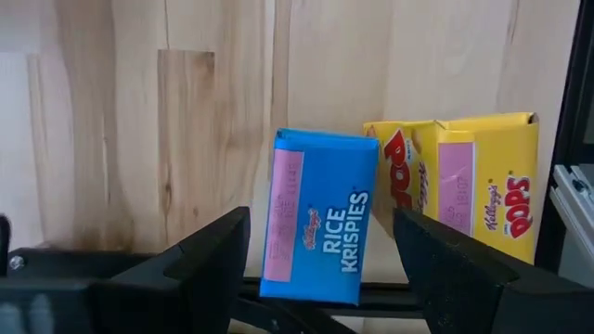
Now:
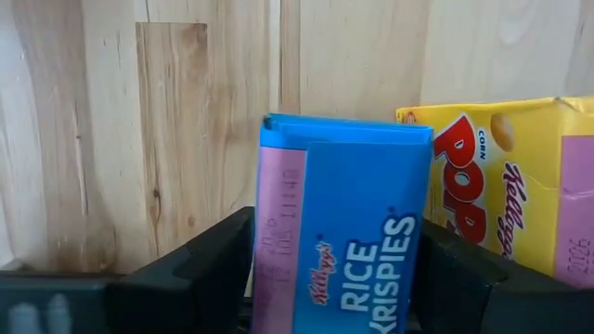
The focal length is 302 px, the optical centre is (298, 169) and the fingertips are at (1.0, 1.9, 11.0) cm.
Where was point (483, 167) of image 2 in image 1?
[409, 165]
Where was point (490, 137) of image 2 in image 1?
[412, 145]
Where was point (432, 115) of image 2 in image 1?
[383, 129]
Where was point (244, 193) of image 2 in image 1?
[241, 188]
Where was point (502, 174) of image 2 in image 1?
[418, 169]
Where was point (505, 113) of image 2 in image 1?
[417, 129]
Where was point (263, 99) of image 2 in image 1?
[258, 114]
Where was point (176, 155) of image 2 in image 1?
[186, 157]
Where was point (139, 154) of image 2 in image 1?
[155, 155]
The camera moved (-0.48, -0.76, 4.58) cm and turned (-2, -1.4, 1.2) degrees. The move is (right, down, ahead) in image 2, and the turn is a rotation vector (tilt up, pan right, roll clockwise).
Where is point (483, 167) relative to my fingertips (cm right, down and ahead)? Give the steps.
Match in image 1: (409, 165)
Lens distortion: small
Without the rotation = (409, 165) rotated by (2, 1.4, -1.2) degrees = (417, 152)
Shift in x = 417 - 483 = -66 px
Pixels from centre = 417 - 298 = 119 px
Depth = (focal length × move right - pixels from centre × move ahead) / shift = (302 × (-0.48) - 119 × 4.58) / (-66) = (-144.96 - 545.02) / (-66) = -689.98 / (-66) = 10.5 cm
Right of the camera = (x - centre x) × depth / focal length = (483 - 298) × 10.5 / 302 = 6.4 cm
Down from the camera = (y - centre y) × depth / focal length = (167 - 169) × 10.5 / 302 = -0.1 cm
Offset = (right, down, depth) - fingertips = (6.4, -0.1, 10.5) - (1.0, 1.9, 11.0) = (5.4, -2.0, -0.5) cm
Between the fingers? no
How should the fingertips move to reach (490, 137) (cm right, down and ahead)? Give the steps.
Match in image 1: (412, 145)
Lens distortion: small
Without the rotation = (412, 145) rotated by (2, 1.4, -1.2) degrees = (420, 132)
Shift in x = 420 - 490 = -70 px
Pixels from centre = 420 - 298 = 122 px
Depth = (focal length × move right - pixels from centre × move ahead) / shift = (302 × (-0.48) - 122 × 4.58) / (-70) = (-144.96 - 558.76) / (-70) = -703.72 / (-70) = 10.1 cm
Right of the camera = (x - centre x) × depth / focal length = (490 - 298) × 10.1 / 302 = 6.4 cm
Down from the camera = (y - centre y) × depth / focal length = (137 - 169) × 10.1 / 302 = -1.1 cm
Offset = (right, down, depth) - fingertips = (6.4, -1.1, 10.1) - (1.0, 1.9, 11.0) = (5.4, -3.0, -0.9) cm
Between the fingers? no
